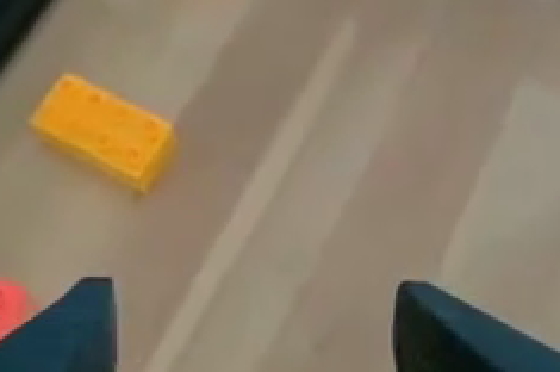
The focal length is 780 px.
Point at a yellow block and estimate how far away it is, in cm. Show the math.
Location: (96, 125)
Edge pixels: (45, 98), (164, 163)
Size in the image = sqrt((164 - 45)^2 + (163 - 98)^2) = 136 px
Real size ≈ 6.9 cm
Distance from the camera = focal length * real size / size in the image = 780 * 6.9 / 136 = 39.6 cm
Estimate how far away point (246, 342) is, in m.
0.340
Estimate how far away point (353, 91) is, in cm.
38.8
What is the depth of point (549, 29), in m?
0.392
